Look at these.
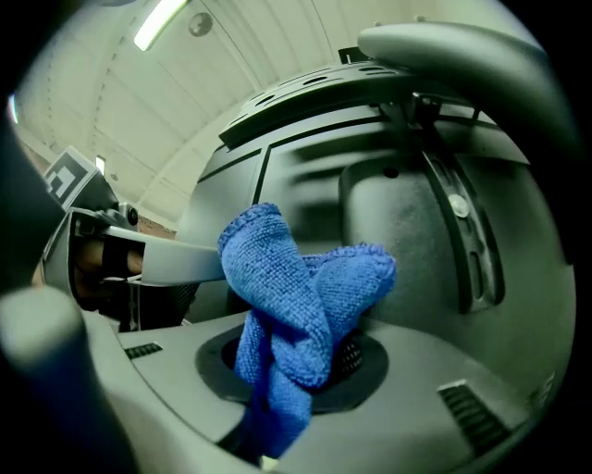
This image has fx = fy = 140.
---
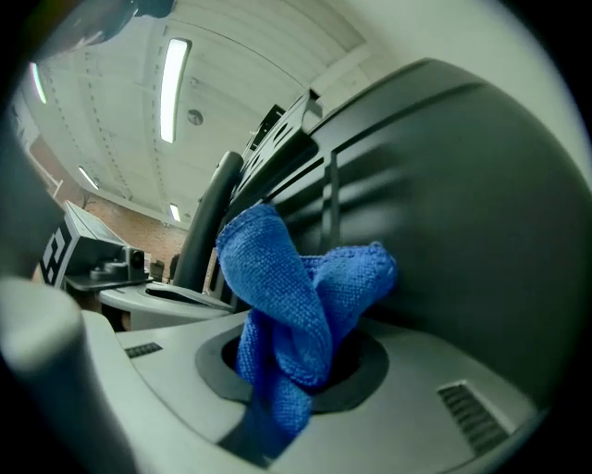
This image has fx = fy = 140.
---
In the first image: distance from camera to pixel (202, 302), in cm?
approximately 17.5cm
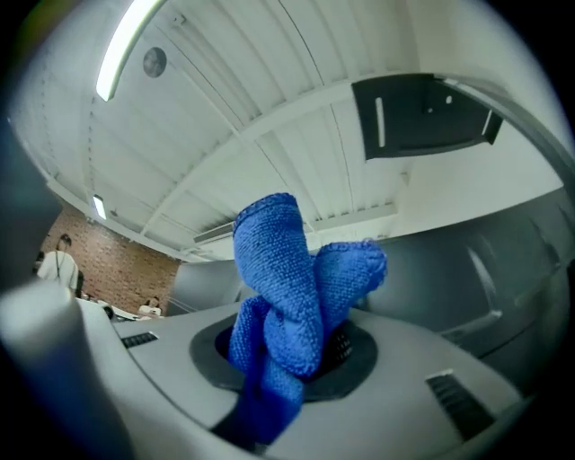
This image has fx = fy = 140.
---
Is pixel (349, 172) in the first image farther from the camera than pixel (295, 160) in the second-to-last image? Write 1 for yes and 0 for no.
1
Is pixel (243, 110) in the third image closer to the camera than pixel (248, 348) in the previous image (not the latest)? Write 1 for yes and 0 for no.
0
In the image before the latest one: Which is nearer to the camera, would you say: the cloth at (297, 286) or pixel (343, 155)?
the cloth at (297, 286)
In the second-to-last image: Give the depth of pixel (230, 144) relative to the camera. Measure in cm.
approximately 153.7cm
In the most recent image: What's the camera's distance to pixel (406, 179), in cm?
approximately 114.3cm
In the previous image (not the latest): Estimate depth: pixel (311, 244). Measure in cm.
approximately 16.7cm
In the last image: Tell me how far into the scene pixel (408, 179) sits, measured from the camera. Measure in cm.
approximately 111.5cm
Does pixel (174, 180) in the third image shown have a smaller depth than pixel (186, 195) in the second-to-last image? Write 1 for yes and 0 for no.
1
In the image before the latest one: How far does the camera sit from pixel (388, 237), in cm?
approximately 10.2cm
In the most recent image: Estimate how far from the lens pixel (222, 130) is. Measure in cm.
approximately 97.7cm
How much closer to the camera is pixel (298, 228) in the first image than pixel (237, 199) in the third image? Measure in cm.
165.5cm
